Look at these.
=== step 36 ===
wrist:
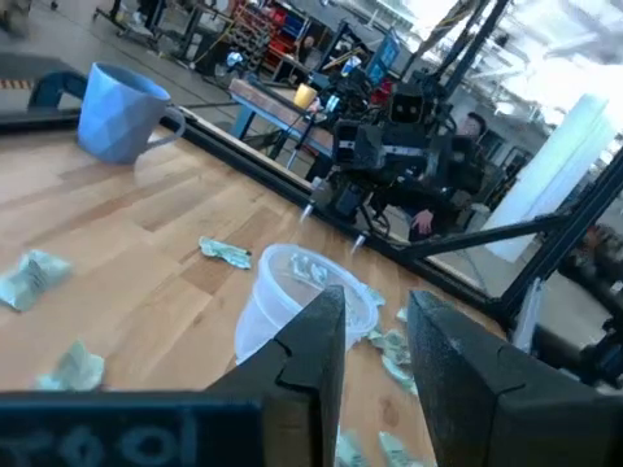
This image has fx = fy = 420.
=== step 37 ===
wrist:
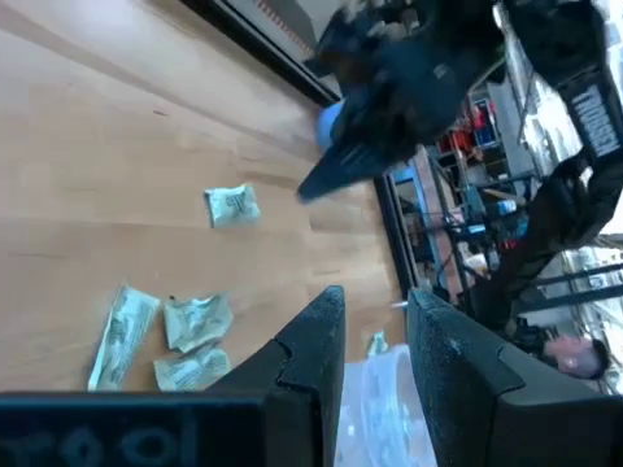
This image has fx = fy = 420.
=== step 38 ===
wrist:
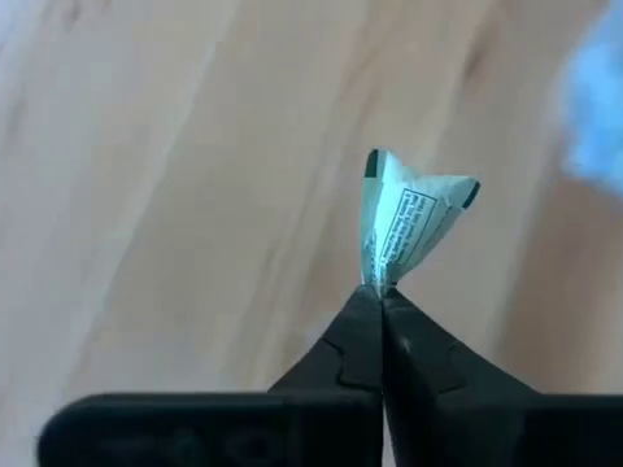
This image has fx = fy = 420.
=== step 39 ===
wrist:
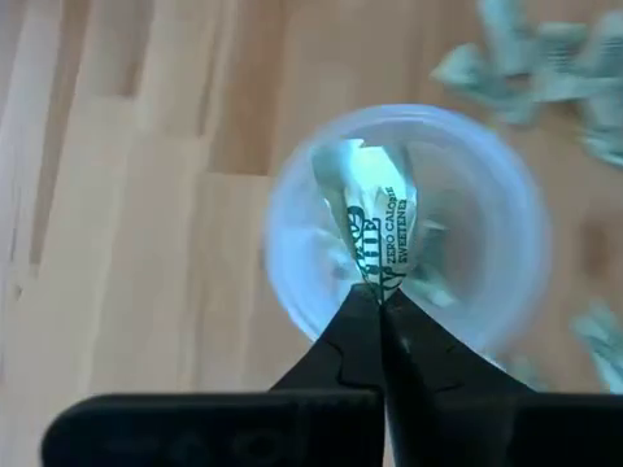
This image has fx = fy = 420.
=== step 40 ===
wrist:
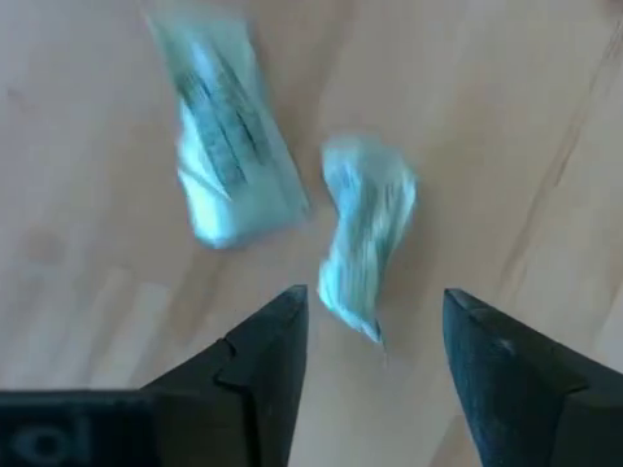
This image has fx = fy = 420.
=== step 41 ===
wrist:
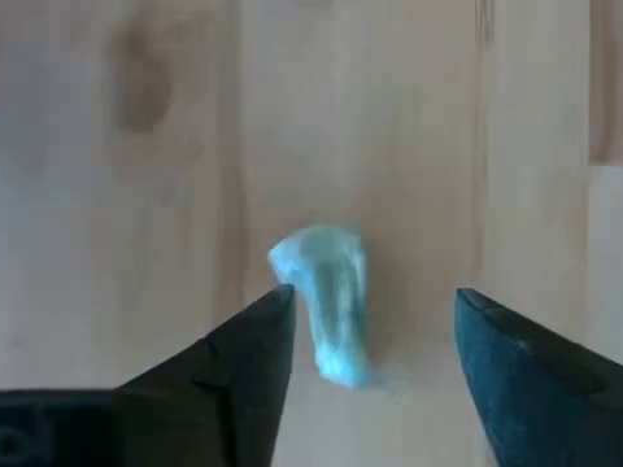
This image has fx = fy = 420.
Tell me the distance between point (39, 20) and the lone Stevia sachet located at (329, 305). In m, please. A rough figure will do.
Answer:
0.12m
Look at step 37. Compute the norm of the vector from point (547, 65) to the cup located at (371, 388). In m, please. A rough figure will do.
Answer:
0.27m
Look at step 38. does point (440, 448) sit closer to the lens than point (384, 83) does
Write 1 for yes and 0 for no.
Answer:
1
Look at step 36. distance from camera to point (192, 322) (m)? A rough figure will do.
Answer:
0.36m
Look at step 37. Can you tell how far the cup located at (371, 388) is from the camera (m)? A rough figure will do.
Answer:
0.30m
